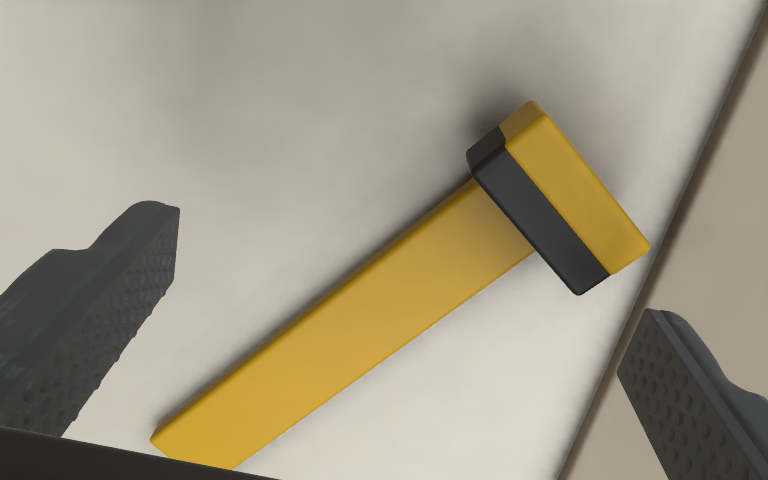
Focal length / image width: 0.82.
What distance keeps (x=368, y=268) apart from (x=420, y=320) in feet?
0.082

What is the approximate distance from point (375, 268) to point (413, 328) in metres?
0.025

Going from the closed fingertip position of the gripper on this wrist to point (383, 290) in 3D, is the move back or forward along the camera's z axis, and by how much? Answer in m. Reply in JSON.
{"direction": "forward", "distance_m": 0.050}

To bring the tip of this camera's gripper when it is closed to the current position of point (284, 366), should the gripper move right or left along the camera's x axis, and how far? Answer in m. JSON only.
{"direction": "left", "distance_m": 0.040}

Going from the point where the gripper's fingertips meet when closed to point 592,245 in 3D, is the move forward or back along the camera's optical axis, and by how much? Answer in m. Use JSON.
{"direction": "forward", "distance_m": 0.020}

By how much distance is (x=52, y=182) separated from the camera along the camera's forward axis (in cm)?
20.0

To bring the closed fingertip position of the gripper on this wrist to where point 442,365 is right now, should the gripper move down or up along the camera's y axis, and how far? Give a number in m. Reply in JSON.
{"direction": "down", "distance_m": 0.031}

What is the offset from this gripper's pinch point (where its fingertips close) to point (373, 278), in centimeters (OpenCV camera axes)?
(-0.9, -0.1, 4.9)

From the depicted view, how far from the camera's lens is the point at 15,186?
0.201m

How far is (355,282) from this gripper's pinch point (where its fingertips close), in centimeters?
5.2

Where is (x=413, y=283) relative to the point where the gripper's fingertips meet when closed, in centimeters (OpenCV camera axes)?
(0.4, 0.1, 4.9)

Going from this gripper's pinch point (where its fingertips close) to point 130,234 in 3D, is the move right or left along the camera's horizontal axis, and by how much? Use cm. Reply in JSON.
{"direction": "left", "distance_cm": 5.7}

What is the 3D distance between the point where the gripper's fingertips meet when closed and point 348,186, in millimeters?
56

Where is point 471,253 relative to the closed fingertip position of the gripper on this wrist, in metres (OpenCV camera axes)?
(0.021, -0.009, 0.044)

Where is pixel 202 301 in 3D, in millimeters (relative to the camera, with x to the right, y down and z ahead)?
(-62, 21, 215)

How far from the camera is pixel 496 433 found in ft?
0.769

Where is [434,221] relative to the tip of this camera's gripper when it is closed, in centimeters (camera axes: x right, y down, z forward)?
(0.9, -1.8, 4.0)

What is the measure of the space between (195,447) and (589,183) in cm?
16.6

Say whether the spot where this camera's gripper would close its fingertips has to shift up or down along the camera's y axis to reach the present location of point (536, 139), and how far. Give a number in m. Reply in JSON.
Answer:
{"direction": "up", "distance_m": 0.038}

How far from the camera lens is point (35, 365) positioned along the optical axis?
0.292 ft
